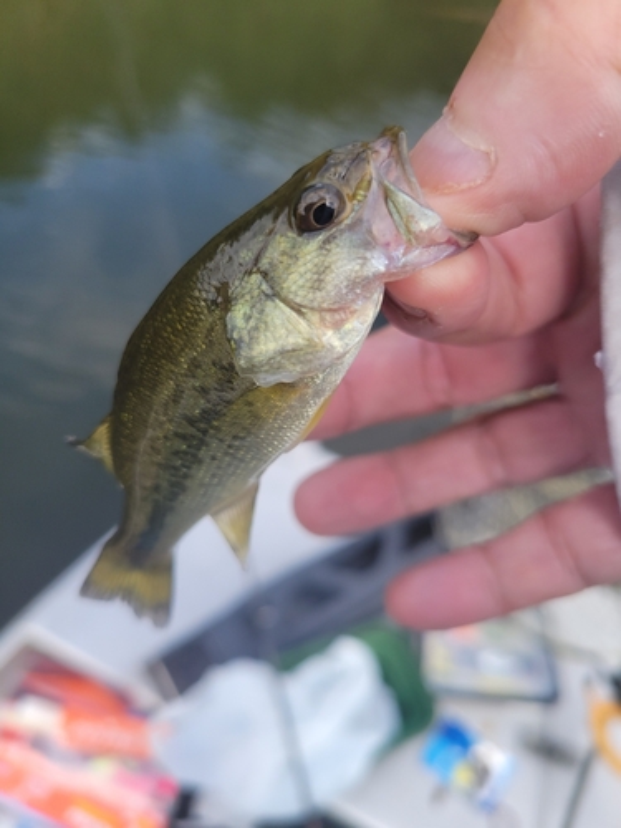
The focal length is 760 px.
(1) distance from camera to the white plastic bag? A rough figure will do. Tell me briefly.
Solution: About 24 inches from the camera.
